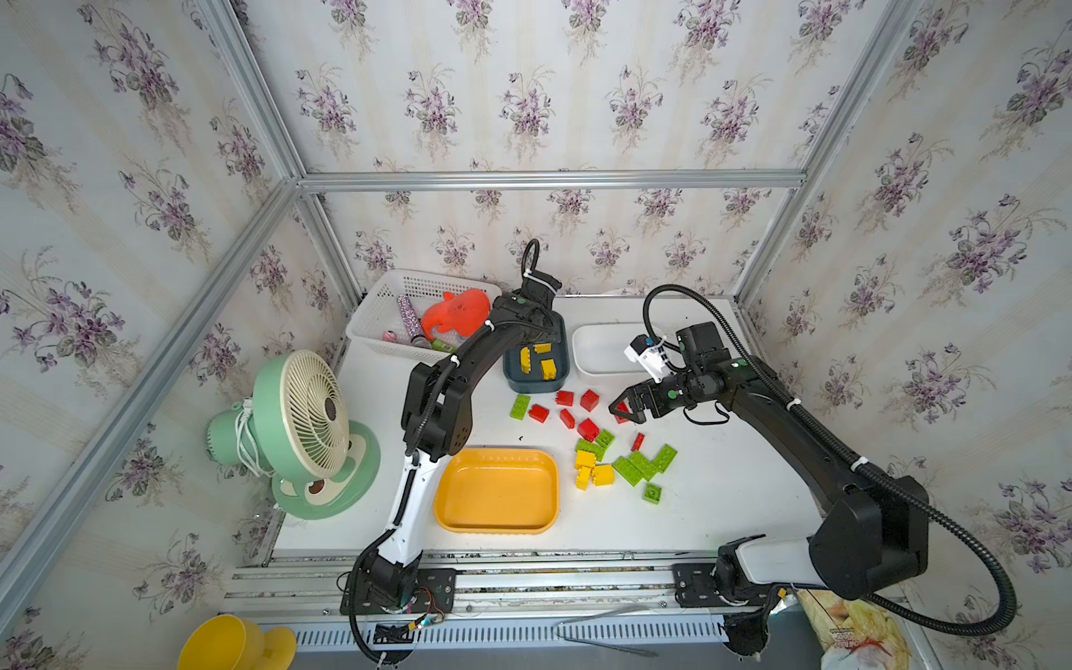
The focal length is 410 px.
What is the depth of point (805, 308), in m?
1.031
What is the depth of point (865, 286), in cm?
85.2
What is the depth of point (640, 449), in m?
0.913
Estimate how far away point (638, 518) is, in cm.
83.6
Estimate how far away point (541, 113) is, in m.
0.923
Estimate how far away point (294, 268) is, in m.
0.957
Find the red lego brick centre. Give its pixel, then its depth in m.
(588, 430), 0.938 m
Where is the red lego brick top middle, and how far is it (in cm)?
(589, 400), 97.7 cm
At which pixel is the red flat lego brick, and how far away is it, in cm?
(565, 416), 96.2 cm
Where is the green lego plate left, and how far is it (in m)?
(518, 411), 0.995 m
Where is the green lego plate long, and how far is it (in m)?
(623, 466), 0.896 m
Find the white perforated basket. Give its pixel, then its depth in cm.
(374, 311), 110.3 cm
